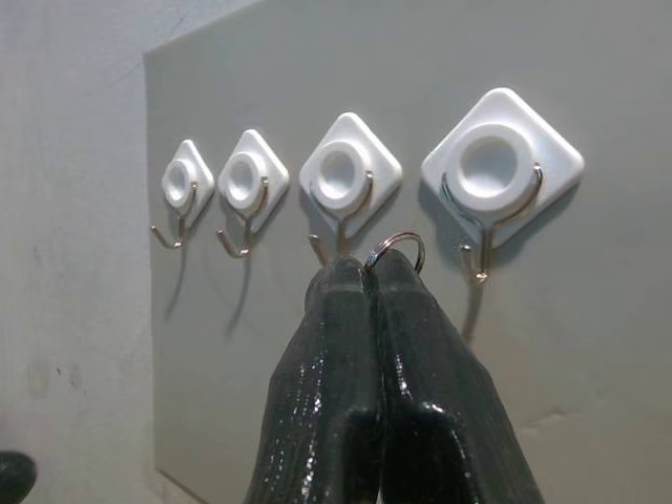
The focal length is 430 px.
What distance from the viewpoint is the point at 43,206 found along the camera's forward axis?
469 mm

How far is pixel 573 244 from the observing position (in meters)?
0.128

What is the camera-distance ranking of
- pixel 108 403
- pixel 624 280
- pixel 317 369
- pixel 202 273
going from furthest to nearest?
pixel 108 403 > pixel 202 273 > pixel 624 280 > pixel 317 369

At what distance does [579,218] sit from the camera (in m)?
0.127

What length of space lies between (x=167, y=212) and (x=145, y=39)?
0.122m

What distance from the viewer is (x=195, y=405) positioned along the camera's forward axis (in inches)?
10.77

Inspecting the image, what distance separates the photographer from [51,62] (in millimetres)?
395

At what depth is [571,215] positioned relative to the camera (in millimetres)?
128

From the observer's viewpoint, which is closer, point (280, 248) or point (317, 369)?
point (317, 369)

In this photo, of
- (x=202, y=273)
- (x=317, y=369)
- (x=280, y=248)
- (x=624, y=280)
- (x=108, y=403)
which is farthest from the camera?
(x=108, y=403)

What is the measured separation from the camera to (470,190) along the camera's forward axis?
0.477 ft

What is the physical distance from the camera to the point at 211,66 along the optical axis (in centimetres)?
24.5

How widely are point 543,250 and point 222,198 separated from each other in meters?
0.173

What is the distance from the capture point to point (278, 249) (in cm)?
21.4

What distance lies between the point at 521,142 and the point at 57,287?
1.607ft

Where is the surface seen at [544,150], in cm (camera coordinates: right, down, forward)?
(6.5, -3.1, 13.1)

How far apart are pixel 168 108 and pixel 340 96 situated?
14.9cm

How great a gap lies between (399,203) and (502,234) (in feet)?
0.140

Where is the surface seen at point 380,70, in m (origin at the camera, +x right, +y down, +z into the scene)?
(0.018, -0.072, 0.171)

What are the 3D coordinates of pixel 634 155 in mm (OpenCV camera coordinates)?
(83, -26, 118)

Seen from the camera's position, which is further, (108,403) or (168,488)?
(108,403)

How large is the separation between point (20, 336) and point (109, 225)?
13.21 inches

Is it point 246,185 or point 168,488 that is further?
point 168,488
